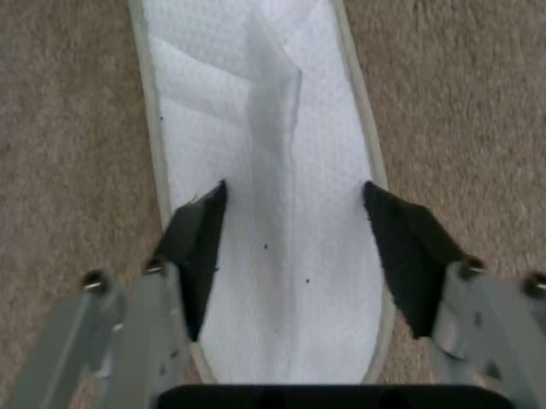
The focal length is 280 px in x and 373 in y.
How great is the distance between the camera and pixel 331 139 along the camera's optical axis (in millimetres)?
142

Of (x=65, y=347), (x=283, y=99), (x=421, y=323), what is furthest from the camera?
(x=283, y=99)

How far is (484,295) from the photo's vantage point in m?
0.067

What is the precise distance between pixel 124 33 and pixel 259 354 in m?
0.142

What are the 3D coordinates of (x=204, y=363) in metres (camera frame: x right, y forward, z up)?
(-0.040, 0.154, -0.069)

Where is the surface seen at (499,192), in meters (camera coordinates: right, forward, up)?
(0.116, 0.143, 0.003)

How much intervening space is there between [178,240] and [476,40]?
15.5 centimetres

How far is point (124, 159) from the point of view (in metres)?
0.142

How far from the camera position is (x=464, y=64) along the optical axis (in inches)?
5.39

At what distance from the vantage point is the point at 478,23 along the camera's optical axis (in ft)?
0.444

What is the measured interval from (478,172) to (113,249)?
0.194m

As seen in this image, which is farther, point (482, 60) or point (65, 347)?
point (482, 60)

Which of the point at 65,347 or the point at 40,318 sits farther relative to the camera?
the point at 40,318

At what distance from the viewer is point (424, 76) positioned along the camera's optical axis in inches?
5.42

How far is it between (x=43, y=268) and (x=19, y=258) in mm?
13

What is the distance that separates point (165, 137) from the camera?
143 mm

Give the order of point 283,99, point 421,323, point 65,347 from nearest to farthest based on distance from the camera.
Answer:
point 65,347, point 421,323, point 283,99

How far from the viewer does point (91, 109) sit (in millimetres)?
137

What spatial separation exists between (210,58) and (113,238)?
3.45 inches

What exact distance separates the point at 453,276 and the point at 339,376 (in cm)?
9.7

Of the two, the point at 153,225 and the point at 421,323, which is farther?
the point at 153,225

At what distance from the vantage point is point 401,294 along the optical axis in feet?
0.322

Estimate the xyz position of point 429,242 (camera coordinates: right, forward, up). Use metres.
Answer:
(0.048, 0.085, -0.010)
